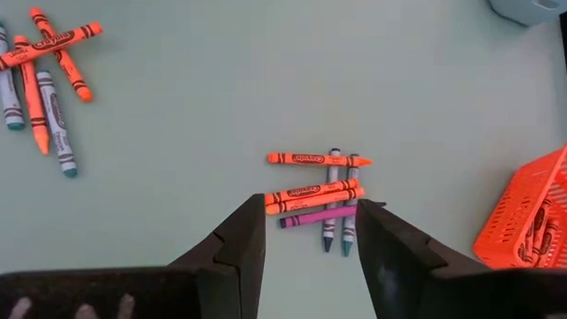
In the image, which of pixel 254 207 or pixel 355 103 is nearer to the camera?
pixel 254 207

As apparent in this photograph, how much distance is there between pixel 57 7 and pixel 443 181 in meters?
0.39

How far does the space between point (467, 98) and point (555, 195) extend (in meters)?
0.15

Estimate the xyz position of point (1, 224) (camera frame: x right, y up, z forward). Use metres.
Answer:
(-0.187, -0.043, 0.198)

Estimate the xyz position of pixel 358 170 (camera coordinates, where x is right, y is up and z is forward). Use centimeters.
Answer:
(7.1, -1.1, 28.7)

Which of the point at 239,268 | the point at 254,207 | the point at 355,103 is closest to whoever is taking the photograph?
the point at 239,268

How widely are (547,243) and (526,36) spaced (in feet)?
0.93

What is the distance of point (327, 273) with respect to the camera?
25.5 cm

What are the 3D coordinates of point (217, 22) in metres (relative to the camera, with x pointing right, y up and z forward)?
(-0.062, 0.128, 0.283)

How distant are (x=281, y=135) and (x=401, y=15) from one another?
22.1 cm

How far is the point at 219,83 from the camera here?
10.59 inches

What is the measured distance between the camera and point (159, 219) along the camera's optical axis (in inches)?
8.96

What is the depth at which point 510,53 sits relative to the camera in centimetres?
39.8

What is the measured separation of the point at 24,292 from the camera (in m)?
0.03

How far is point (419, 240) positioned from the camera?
0.248 ft

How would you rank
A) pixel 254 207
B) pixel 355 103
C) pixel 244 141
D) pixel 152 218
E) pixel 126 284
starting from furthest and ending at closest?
pixel 355 103 → pixel 244 141 → pixel 152 218 → pixel 254 207 → pixel 126 284

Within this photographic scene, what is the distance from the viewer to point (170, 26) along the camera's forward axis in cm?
26.8

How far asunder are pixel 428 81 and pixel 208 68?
0.24 meters

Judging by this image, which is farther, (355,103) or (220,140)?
(355,103)

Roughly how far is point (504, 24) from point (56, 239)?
1.820 ft

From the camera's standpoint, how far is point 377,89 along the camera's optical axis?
0.32 metres

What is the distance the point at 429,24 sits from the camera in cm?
36.6
